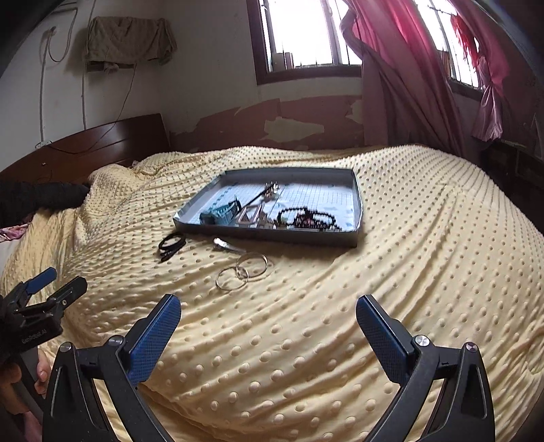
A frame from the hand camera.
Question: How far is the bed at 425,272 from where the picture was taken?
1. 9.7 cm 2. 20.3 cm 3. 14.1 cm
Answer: 2

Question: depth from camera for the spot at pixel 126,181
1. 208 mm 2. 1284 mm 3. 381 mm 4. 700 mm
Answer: 4

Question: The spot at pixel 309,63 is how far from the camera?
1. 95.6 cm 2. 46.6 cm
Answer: 1

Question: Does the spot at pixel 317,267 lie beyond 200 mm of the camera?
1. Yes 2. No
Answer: 1

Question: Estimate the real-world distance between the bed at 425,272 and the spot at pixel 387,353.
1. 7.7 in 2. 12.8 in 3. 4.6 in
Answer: 1

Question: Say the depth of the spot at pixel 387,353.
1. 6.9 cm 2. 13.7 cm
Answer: 1

